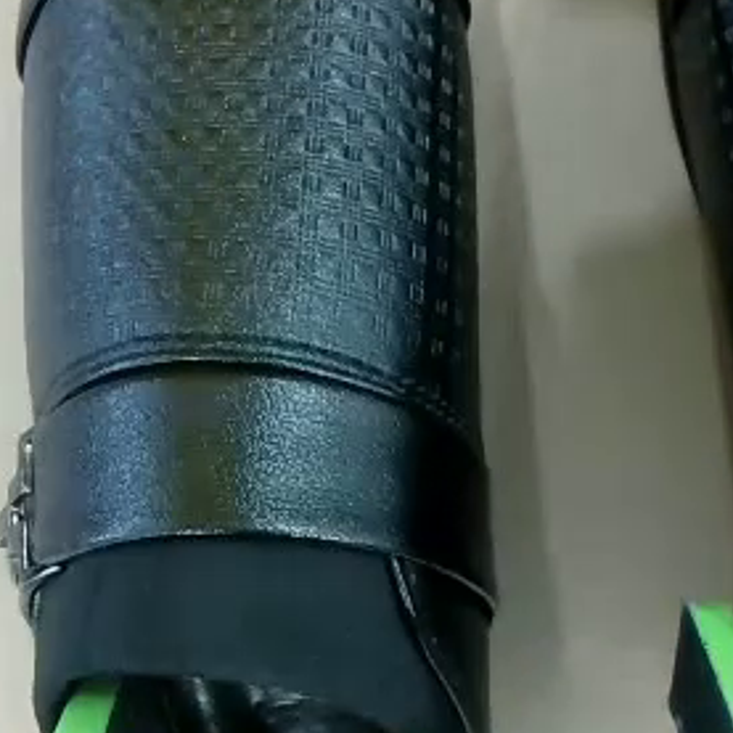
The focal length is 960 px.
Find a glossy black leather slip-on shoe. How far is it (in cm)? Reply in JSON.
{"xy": [260, 506], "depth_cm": 11.5}
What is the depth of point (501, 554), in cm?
21.0
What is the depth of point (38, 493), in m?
0.13
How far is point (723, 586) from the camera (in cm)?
20.9
